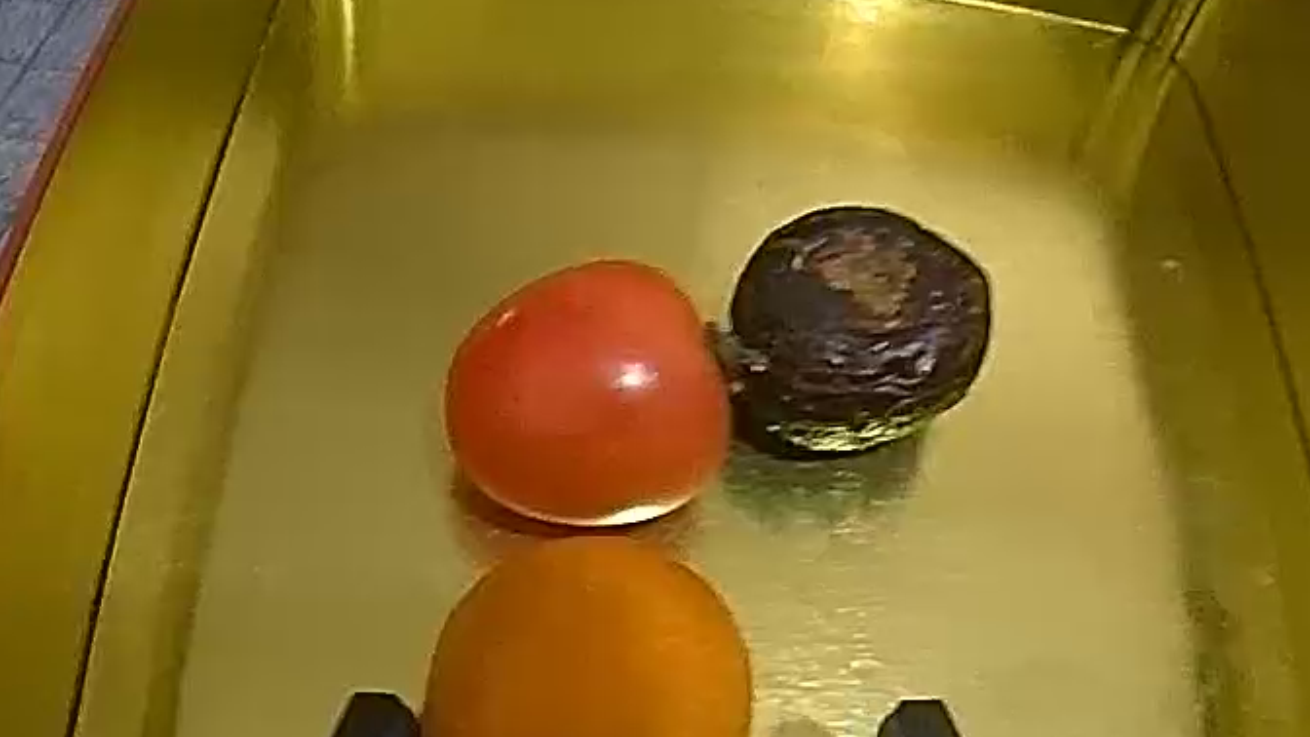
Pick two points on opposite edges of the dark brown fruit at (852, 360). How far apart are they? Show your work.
True size ≈ 3.3 cm
Opposite edges: (852, 207), (852, 451)
Size in the image = 451 − 207 = 244 px
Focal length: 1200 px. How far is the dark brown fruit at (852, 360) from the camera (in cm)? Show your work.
Depth = focal length × true size / size in the image = 1200 × 3.3 / 244 = 16.2 cm
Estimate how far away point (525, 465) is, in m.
0.137
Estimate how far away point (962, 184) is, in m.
0.193
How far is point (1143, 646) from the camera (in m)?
0.153
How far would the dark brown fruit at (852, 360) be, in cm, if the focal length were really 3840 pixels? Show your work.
Depth = focal length × true size / size in the image = 3840 × 3.3 / 244 = 51.9 cm
